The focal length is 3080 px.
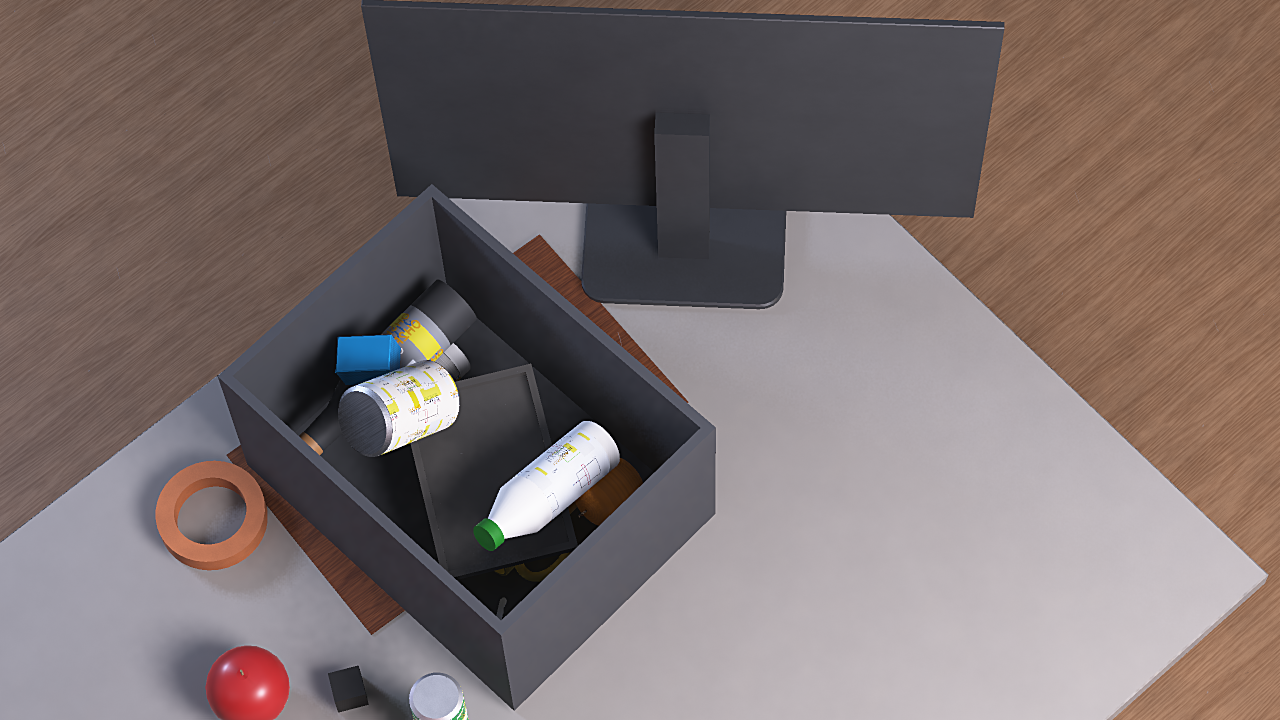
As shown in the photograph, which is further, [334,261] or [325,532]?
[334,261]

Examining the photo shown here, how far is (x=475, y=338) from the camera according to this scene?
10.911ft

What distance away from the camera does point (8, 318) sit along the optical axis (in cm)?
402.7

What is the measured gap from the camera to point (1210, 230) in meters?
4.05

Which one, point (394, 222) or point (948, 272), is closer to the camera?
point (394, 222)

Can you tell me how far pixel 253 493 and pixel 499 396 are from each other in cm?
28.1

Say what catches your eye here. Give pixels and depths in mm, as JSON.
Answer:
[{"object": "can", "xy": [398, 408], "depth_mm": 3074}, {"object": "cube", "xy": [348, 689], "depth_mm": 3126}]

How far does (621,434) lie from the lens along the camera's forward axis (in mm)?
3245

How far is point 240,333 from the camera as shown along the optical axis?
401.1 cm

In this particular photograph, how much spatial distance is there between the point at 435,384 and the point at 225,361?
3.066ft

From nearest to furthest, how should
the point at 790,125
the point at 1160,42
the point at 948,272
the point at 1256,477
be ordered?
the point at 790,125 → the point at 948,272 → the point at 1256,477 → the point at 1160,42

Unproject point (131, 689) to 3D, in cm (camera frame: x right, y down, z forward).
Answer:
(-52.3, 33.9, 316.5)

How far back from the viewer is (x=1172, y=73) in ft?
13.62

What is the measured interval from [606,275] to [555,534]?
1.130ft

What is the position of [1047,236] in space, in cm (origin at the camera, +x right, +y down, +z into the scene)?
(53.6, -16.2, 404.9)

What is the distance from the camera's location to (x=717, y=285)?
3340 millimetres

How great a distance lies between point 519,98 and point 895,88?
38.0 centimetres

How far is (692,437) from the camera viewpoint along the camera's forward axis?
3032 mm
